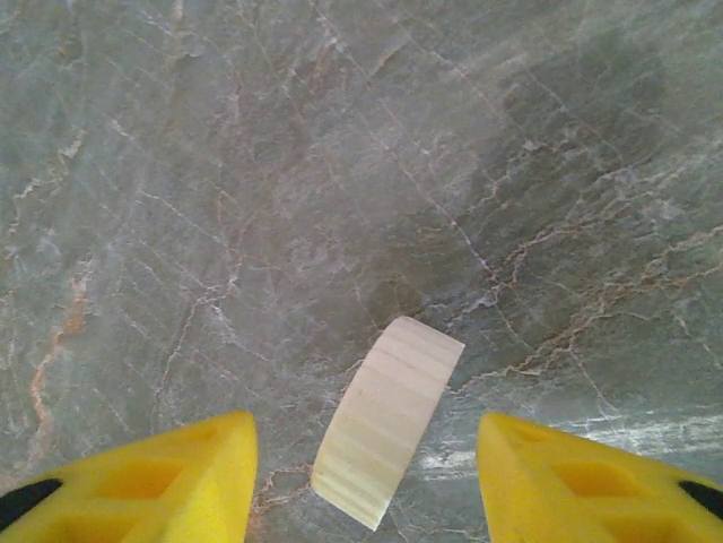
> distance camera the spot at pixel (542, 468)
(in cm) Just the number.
6.7
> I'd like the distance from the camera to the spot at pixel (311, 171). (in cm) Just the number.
11.0
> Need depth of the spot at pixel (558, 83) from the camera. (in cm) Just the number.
8.4
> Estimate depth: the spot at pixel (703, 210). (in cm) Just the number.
8.1
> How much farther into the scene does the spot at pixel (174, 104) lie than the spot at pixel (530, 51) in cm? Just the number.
3.6
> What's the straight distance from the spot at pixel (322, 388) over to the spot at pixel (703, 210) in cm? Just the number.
10.0
